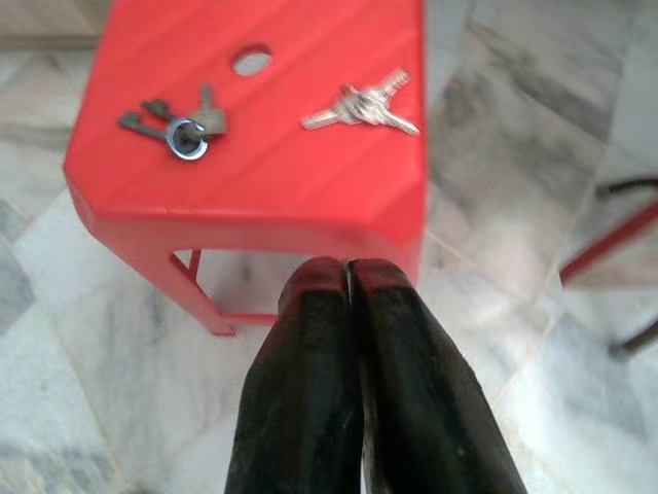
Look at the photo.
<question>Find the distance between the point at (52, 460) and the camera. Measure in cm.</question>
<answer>Depth: 65.3 cm.</answer>
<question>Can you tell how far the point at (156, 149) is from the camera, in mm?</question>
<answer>279 mm.</answer>
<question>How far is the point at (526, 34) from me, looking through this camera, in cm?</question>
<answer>Roughly 83.9 cm.</answer>
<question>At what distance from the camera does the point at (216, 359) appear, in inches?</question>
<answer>26.6 in or so.</answer>
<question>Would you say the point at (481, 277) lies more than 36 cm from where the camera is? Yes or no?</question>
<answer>Yes</answer>
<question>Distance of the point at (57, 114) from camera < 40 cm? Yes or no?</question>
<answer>No</answer>
